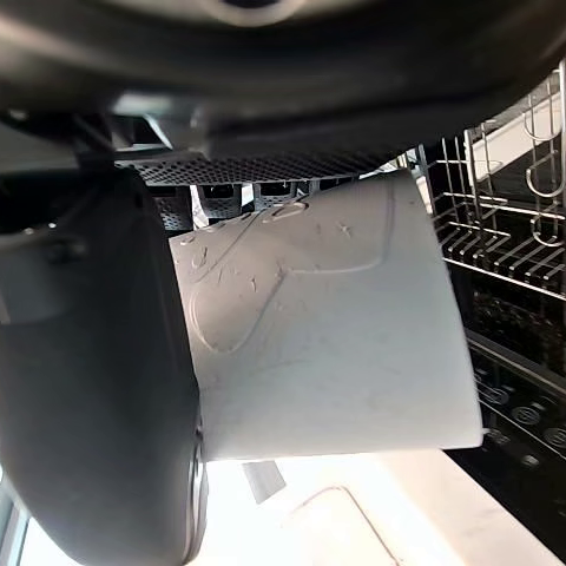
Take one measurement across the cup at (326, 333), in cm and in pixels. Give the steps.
Physical span ≈ 6.2 cm
Endpoints: (302, 199), (348, 452)
Span in pixels = √((348 − 302)² + (452 − 199)²) = 257 px
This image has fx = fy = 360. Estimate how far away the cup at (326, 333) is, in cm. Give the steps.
Depth = focal length × physical span ÷ span in pixels = 360 × 6.2 ÷ 257 = 8.7 cm
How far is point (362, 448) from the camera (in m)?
0.082
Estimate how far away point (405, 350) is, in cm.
7.8
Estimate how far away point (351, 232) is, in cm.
8.4
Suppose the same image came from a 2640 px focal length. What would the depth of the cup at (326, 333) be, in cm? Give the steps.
Depth = focal length × physical span ÷ span in pixels = 2640 × 6.2 ÷ 257 = 63.7 cm
